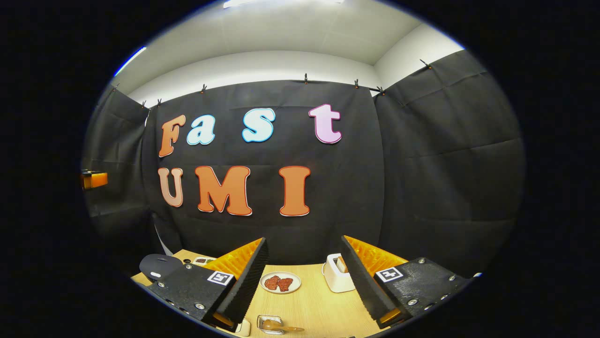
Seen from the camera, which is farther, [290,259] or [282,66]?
[282,66]

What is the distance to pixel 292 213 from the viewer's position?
76.3 cm

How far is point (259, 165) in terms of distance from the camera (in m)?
0.77

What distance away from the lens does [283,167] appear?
2.548ft

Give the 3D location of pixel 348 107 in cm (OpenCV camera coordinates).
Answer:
(30.1, -47.9, 84.6)

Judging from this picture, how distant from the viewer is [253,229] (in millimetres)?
746

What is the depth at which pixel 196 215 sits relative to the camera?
0.73 m

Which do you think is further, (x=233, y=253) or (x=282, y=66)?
(x=282, y=66)

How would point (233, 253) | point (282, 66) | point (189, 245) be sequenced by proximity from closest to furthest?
1. point (233, 253)
2. point (189, 245)
3. point (282, 66)

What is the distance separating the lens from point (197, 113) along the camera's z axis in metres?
0.76

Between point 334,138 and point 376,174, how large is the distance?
35.2 centimetres

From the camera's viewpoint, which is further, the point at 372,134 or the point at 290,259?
the point at 372,134

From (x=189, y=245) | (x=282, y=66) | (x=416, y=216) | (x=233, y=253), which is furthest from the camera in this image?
(x=282, y=66)

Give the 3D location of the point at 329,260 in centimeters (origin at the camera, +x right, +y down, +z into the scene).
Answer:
(12.7, 44.9, 55.7)

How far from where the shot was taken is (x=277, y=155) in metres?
0.78

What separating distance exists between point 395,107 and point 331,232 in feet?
3.21

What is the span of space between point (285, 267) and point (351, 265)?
83.4cm

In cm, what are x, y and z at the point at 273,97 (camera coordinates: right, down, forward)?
(-17.7, -52.9, 80.5)

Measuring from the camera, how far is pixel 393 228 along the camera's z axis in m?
0.71

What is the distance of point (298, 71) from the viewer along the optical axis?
899mm

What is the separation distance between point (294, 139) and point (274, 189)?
324mm

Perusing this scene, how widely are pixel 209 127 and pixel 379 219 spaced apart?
1.25 metres

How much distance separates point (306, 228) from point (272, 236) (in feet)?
0.64
